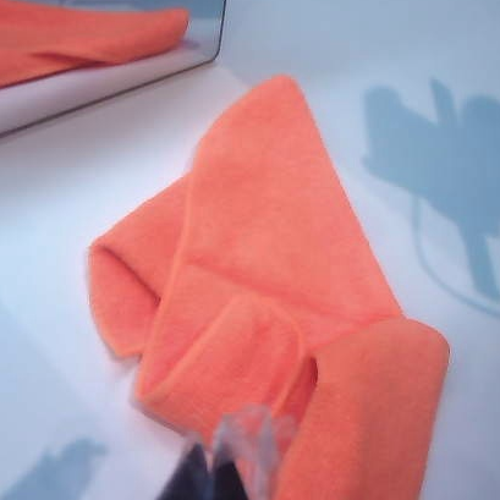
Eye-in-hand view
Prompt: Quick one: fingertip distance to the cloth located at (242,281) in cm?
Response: 17.3 cm.

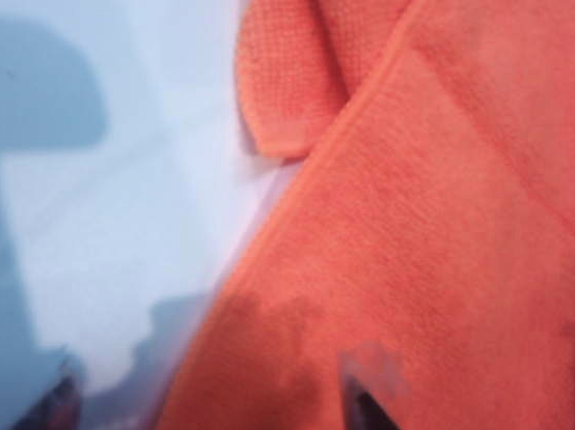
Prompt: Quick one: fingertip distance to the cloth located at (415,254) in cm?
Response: 7.3 cm.

